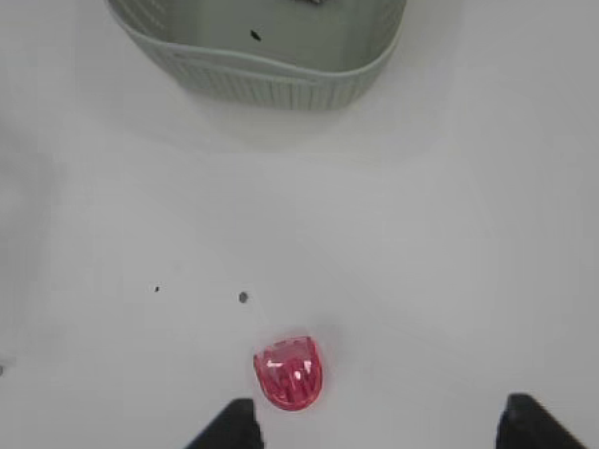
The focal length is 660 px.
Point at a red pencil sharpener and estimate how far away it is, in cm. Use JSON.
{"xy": [288, 373], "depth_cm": 37.9}
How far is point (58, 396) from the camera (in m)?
0.379
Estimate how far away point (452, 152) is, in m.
0.421
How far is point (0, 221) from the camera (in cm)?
38.5
